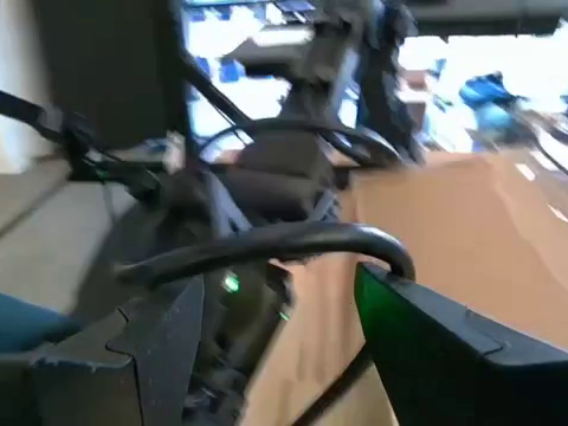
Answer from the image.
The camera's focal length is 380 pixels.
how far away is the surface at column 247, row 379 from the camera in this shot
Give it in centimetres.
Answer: 21
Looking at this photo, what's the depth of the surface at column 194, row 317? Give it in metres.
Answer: 0.09
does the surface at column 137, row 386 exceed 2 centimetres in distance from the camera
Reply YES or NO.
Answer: YES
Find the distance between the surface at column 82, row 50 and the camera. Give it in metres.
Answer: 2.38
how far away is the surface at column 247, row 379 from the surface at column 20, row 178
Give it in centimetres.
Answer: 292
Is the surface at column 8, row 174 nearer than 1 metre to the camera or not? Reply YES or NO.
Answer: NO
